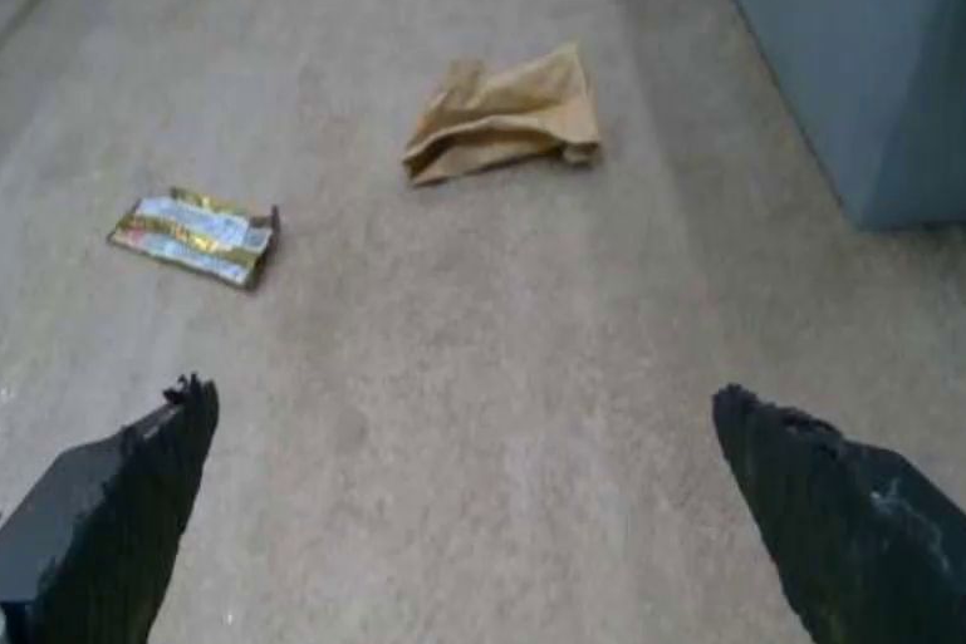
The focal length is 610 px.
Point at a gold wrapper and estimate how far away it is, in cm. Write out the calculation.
Position in the image: (195, 237)
Edges: (182, 266), (206, 196)
Size in pixels = √((206 - 182)² + (266 - 196)²) = 74 px
Physical size ≈ 7.6 cm
Depth = focal length × physical size / size in pixels = 610 × 7.6 / 74 = 62.6 cm
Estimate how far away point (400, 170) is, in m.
0.616
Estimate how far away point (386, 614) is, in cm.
37.1
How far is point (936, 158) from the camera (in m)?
0.420
